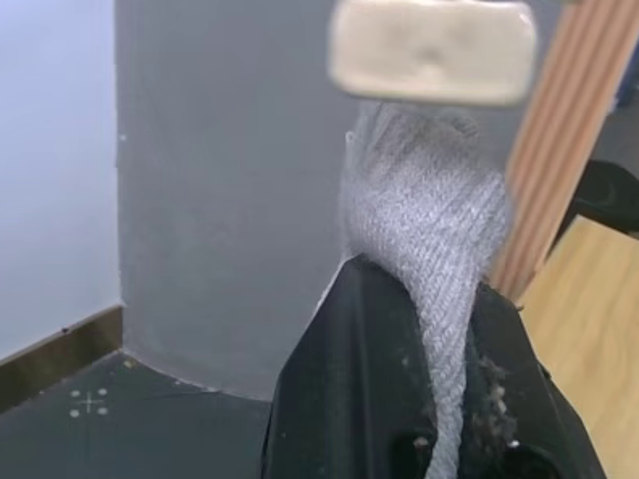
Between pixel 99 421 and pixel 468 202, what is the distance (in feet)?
3.712

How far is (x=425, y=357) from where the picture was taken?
0.213 feet

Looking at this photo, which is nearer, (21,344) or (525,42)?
(525,42)

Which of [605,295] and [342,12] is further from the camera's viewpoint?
[605,295]

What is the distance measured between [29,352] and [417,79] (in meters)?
1.056

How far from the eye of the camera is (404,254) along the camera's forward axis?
7.5cm

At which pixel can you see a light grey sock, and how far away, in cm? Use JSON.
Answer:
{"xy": [423, 204], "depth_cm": 7.7}

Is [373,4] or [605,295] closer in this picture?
[373,4]

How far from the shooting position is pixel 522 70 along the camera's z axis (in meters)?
0.072

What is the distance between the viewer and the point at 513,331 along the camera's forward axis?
7.1 centimetres

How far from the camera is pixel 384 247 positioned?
0.076 metres

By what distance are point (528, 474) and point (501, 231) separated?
31 mm

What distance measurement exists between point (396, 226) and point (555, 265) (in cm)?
40.0

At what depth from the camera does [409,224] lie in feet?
0.249

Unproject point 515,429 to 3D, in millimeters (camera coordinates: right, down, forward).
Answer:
(19, 18, 60)

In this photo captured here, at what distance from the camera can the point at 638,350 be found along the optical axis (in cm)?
36.2

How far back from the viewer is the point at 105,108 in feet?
3.002

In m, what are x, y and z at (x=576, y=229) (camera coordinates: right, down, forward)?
(0.202, -0.007, 0.489)
